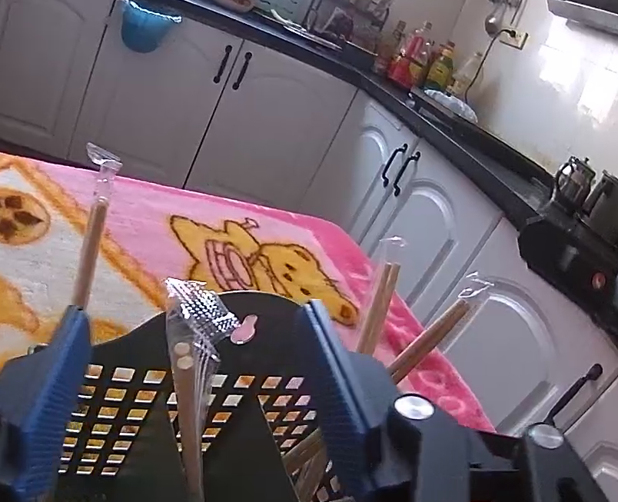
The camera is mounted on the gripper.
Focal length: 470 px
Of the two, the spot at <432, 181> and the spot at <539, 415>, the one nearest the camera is the spot at <539, 415>.
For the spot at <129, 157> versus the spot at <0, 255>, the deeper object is the spot at <129, 157>.
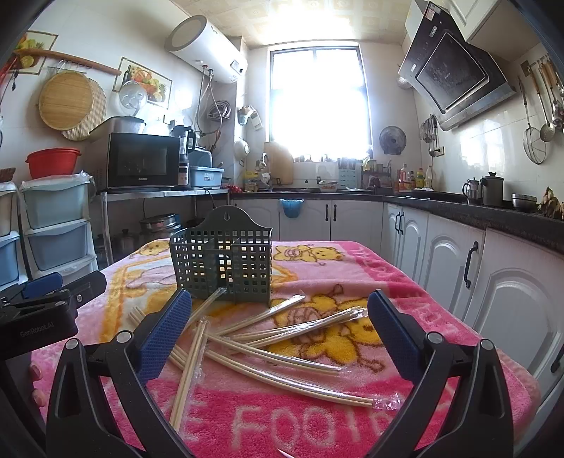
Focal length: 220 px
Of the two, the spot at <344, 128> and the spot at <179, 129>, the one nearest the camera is the spot at <179, 129>.
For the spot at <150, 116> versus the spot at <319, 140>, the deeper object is the spot at <319, 140>.
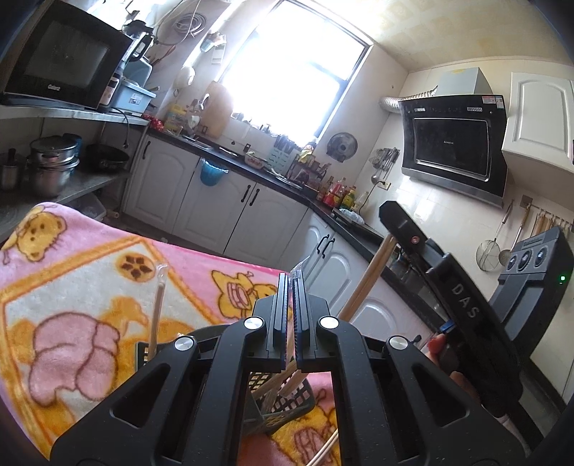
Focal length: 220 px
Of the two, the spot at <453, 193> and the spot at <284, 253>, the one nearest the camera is the spot at <453, 193>.
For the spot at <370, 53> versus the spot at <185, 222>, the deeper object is the spot at <370, 53>.
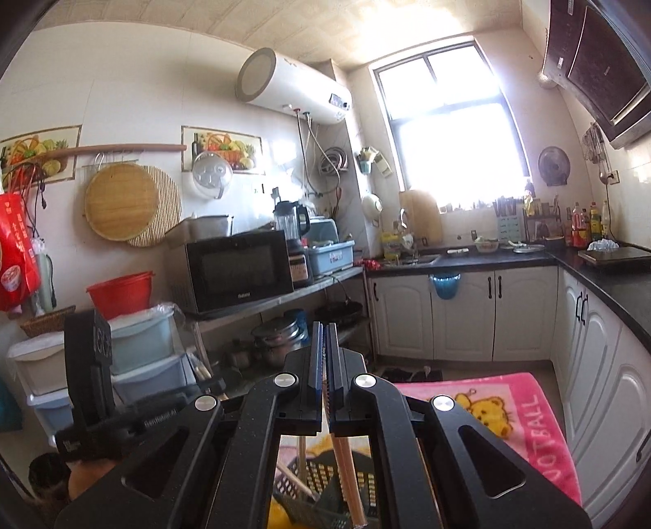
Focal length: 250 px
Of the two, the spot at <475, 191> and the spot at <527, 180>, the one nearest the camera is the spot at <527, 180>.
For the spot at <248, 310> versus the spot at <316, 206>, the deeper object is the spot at <316, 206>.
